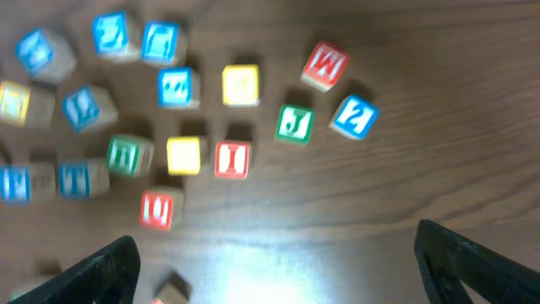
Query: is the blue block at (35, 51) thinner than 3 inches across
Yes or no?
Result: Yes
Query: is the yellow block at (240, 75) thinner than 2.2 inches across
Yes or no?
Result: Yes
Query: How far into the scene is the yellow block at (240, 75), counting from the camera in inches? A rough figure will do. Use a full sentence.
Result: As far as I can tell, the yellow block at (240, 75) is 10 inches from the camera.
